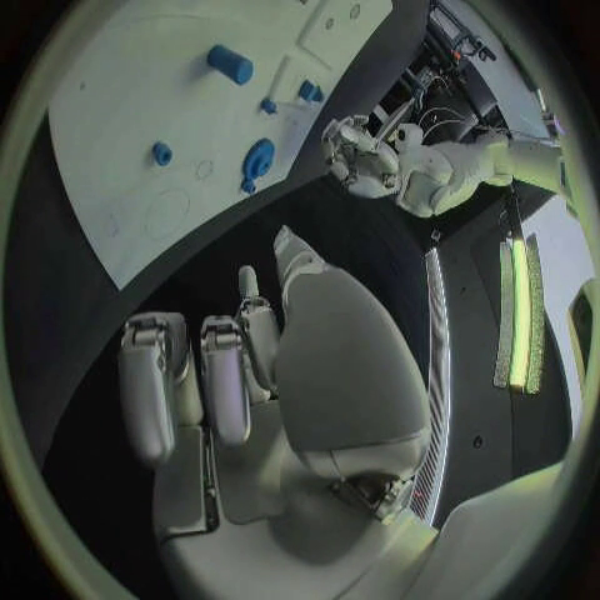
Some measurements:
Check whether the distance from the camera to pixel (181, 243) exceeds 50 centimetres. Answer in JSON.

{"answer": false}

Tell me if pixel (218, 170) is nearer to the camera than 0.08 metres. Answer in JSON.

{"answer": false}

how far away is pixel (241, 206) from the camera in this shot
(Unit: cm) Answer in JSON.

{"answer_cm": 33.6}

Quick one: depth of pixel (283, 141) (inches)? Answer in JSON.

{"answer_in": 9.6}

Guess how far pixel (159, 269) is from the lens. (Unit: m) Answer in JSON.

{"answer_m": 0.217}

